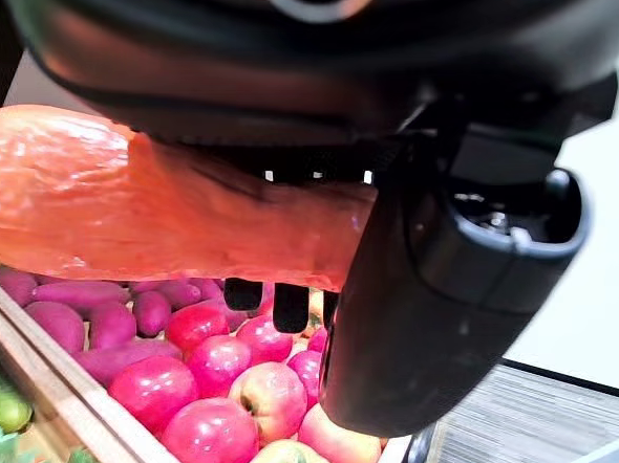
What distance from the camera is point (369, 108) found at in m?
0.05

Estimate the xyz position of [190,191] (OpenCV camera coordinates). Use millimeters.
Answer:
(-31, -11, 86)

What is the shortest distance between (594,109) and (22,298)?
52.3cm

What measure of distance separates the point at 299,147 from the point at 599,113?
0.192ft

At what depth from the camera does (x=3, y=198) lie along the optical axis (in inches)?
3.35

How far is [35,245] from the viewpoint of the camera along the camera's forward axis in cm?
8.8

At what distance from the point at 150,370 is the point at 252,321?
0.14 m

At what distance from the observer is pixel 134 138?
88 millimetres

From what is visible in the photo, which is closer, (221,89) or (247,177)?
(221,89)

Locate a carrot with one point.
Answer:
(124, 198)

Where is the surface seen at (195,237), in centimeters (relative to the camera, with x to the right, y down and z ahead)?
(-3.1, 0.2, 9.0)

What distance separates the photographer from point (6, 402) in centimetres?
25.5

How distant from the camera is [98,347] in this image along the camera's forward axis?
341 mm

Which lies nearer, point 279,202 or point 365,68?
point 365,68

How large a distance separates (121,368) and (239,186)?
31.2 cm

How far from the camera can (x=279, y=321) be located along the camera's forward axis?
15.1 cm

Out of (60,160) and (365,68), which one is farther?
(60,160)

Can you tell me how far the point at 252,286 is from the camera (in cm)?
14.7
